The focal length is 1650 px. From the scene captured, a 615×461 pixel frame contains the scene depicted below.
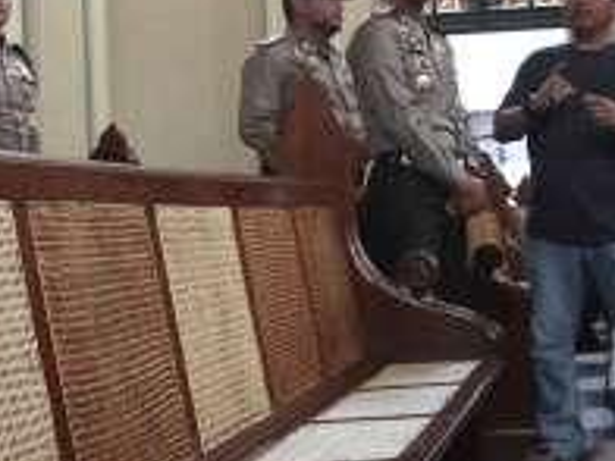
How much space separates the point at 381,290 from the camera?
14.4 ft

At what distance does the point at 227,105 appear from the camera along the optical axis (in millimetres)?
10723

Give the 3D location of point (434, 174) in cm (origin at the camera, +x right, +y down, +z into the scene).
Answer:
(38, -17, 489)

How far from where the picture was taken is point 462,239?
525 cm

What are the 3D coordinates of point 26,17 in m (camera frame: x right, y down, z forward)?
(-1.72, -1.30, 10.04)

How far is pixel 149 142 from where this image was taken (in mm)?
10787

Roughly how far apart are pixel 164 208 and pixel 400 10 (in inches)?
104

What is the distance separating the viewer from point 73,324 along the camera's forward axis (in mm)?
2033

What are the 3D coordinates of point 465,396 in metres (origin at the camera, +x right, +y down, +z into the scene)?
(0.33, 0.34, 3.46)

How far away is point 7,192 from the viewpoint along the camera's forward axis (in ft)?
6.25

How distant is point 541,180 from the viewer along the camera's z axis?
4.55 meters

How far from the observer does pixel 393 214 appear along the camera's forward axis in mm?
4938

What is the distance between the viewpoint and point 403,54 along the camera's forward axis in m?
5.01

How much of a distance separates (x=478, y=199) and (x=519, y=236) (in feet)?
6.09
